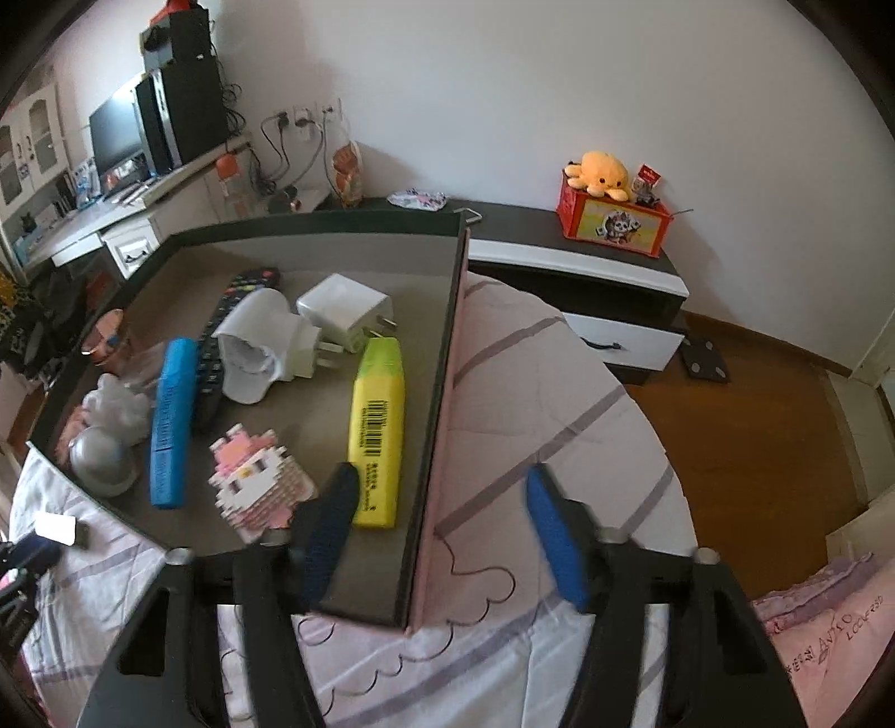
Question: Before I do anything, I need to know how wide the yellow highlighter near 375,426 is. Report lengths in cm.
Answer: 2.7 centimeters

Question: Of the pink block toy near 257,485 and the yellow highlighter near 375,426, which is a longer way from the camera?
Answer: the yellow highlighter

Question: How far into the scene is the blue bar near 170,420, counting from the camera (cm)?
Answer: 14.2 centimeters

